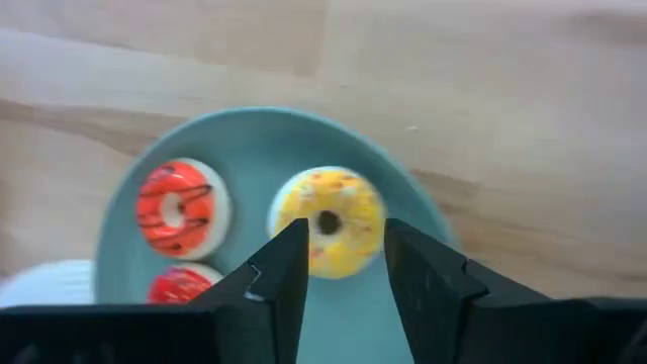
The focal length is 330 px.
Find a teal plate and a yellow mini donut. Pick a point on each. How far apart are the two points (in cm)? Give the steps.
Teal plate: at (259, 143), depth ≈ 15.8 cm
Yellow mini donut: at (329, 196), depth ≈ 13.3 cm
Offset across the image ≈ 4.1 cm
Depth offset = 15.8 - 13.3 = 2.5 cm
Straight-line distance = √(offset across the image² + depth offset²) = √(4.1² + 2.5²) = 4.8 cm
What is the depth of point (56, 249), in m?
0.209
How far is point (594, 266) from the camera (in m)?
0.133
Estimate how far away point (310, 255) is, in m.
0.136
